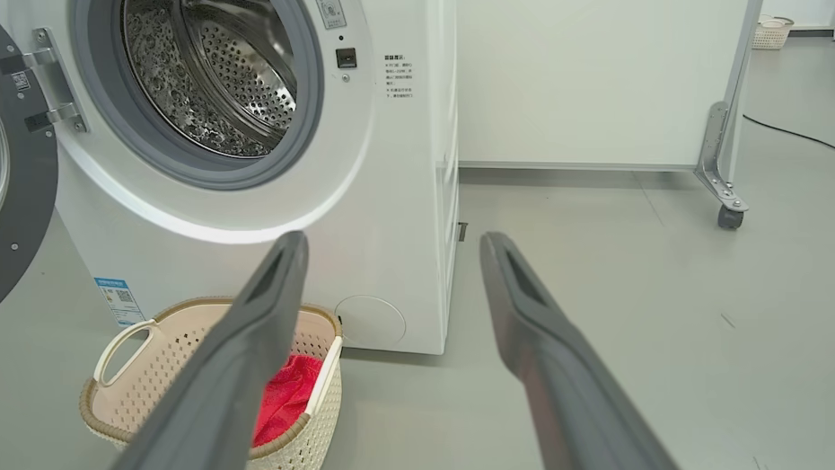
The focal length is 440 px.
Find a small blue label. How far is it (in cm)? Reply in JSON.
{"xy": [114, 288], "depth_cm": 73.6}
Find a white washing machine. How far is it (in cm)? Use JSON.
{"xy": [179, 48], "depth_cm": 88.9}
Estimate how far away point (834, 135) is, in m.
1.284
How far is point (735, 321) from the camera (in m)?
0.712
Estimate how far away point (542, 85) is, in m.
1.001
